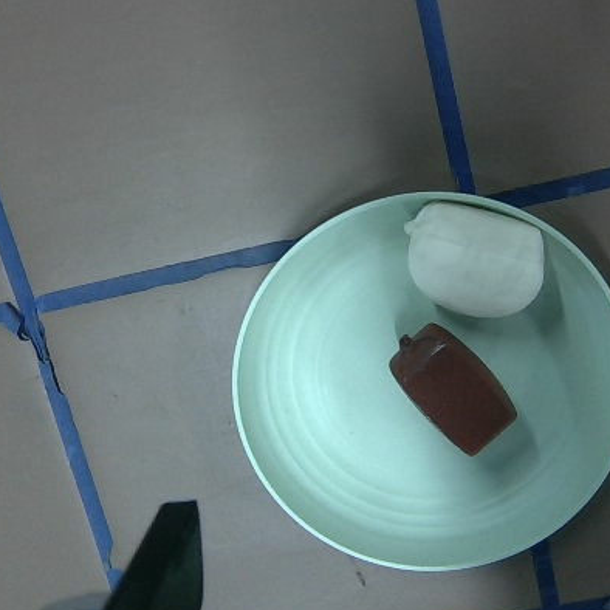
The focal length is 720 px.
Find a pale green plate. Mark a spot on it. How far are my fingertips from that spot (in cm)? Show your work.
Where the fingertips would meet: at (414, 518), depth ~ 16.0 cm
Pale green plate: at (363, 471), depth ~ 38.9 cm
Ahead = object depth - fingertip depth = 38.9 - 16.0 = 22.9 cm
Right of the fingertips ~ -1.0 cm
Down from the fingertips ~ 5.6 cm
Distance = sqrt(ahead**2 + right**2 + down**2) = sqrt(22.9**2 + (-1.0)**2 + 5.6**2) = 23.6 cm
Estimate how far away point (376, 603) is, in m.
0.413
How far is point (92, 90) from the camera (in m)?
0.359
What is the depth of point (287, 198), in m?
0.368
